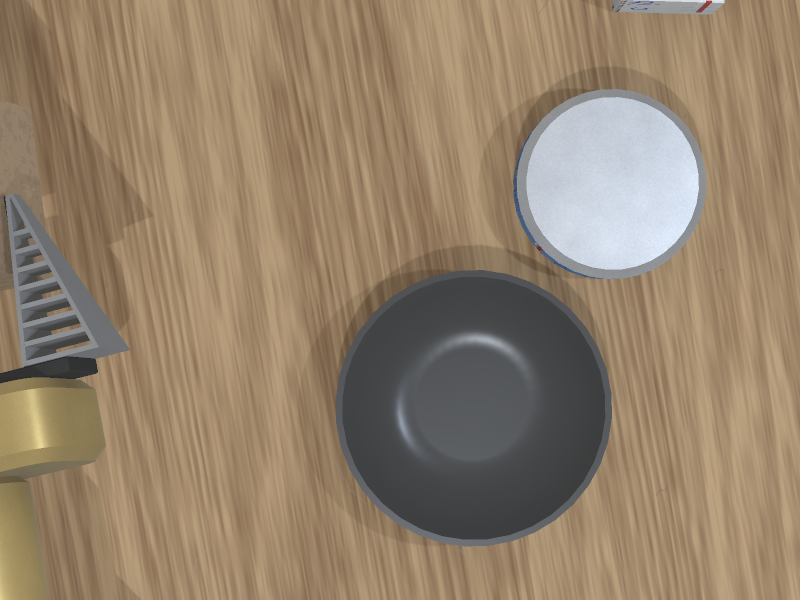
The estimated distance from the bowl at (473, 408) to the can at (609, 184) is 0.122 m.
Point (52, 481) lies at a distance from point (621, 260) of about 0.282 m.
From where the picture was taken, point (157, 6) is about 0.876 m away.
The range from the camera to the can at (609, 184) is 0.842 m.
The depth of the bowl at (473, 408) is 0.873 m.
Point (52, 481) appears at a camera distance of 0.878 m.
The straight-line distance between point (557, 219) and point (300, 66) is 0.141 m.
The camera sees point (637, 142) at a depth of 0.841 m.
